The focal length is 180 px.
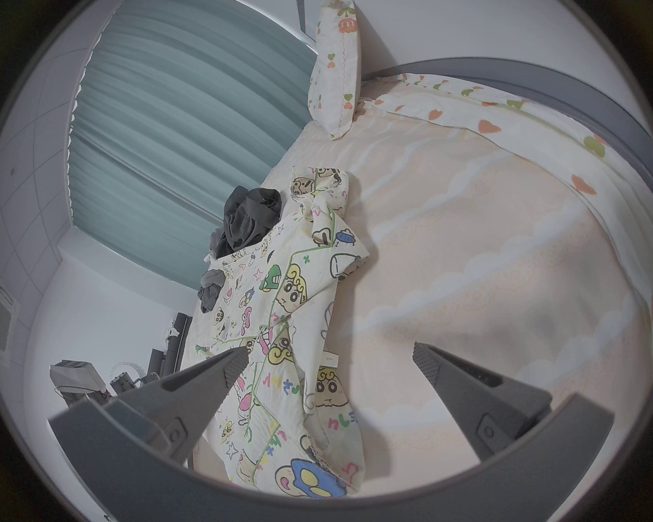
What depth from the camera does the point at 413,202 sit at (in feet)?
0.525

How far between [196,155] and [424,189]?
1768 millimetres

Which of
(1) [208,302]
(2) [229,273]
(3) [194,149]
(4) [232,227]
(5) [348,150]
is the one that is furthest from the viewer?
(3) [194,149]

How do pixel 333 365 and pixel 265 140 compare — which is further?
pixel 265 140

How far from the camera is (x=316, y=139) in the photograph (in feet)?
1.863

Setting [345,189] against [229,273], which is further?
[229,273]

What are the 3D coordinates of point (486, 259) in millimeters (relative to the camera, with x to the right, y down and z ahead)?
(110, -1, 95)

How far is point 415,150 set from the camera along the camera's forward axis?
0.177 metres

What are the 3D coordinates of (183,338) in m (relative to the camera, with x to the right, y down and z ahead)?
(-2.079, 1.125, 1.989)

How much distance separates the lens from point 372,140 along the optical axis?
0.842ft

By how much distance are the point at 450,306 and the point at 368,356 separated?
2.89 inches

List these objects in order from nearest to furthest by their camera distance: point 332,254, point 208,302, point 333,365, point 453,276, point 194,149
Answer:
point 453,276, point 333,365, point 332,254, point 208,302, point 194,149

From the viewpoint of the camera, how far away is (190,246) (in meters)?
1.839

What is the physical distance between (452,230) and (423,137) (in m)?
0.145

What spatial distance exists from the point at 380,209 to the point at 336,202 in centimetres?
5.3

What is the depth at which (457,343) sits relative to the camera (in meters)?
0.089

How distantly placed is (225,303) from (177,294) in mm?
2779

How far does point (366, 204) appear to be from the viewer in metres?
0.209

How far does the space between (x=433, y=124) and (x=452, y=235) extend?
17.6 cm

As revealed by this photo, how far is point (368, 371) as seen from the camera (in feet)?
0.405

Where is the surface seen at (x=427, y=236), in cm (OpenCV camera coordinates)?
(8.6, -2.1, 13.7)

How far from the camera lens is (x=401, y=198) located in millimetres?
172
